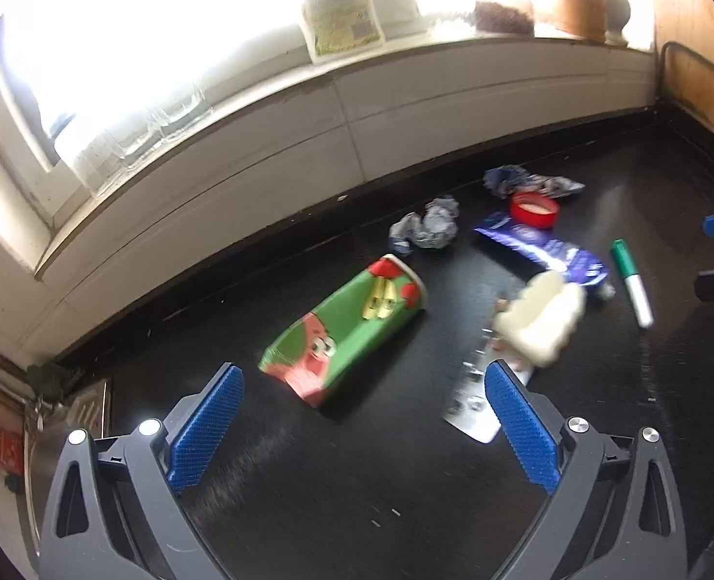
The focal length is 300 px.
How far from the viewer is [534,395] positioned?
0.081 meters

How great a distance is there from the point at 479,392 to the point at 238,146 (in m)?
0.270

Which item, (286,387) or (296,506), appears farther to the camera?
(286,387)

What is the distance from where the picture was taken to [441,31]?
22.5 cm

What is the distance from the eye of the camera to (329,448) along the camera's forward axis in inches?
7.50

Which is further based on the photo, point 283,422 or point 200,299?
point 200,299

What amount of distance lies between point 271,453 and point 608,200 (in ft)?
1.354

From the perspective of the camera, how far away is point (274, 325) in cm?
26.8

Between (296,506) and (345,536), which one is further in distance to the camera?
(296,506)

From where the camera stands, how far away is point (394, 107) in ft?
0.766

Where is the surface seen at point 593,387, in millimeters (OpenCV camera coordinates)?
(167, 71, 156)

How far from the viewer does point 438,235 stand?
0.245 m

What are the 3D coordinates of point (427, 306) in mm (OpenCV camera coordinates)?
(56, 13, 236)

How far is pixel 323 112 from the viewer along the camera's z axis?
0.731ft

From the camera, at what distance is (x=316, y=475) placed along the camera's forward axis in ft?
0.593

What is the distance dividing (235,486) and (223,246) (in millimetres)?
231

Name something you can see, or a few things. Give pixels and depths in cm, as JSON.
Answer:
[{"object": "silver blister pack", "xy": [476, 402], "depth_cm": 18.2}, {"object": "pale foam tray", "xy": [540, 322], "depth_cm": 17.1}]

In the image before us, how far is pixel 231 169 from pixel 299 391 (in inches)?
7.67
